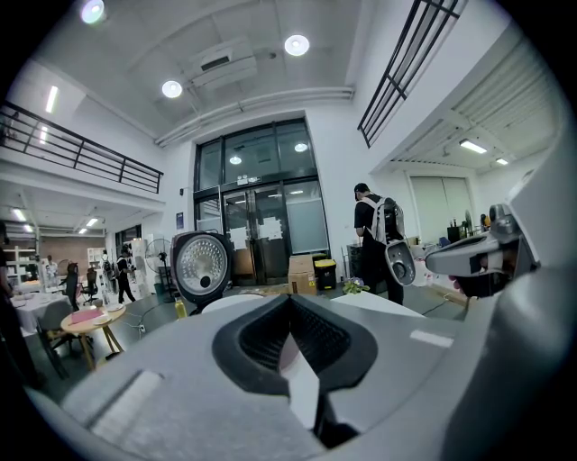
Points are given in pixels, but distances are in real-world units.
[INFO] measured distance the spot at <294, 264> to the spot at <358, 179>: 2.4m
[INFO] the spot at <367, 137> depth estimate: 2.7m
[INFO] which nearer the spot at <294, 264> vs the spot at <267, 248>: the spot at <294, 264>
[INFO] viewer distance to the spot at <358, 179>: 2.9m
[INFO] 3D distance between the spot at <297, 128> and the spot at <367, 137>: 2.0m
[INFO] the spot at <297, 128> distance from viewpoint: 3.4m
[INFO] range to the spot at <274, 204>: 3.3m
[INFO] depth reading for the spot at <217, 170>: 3.6m
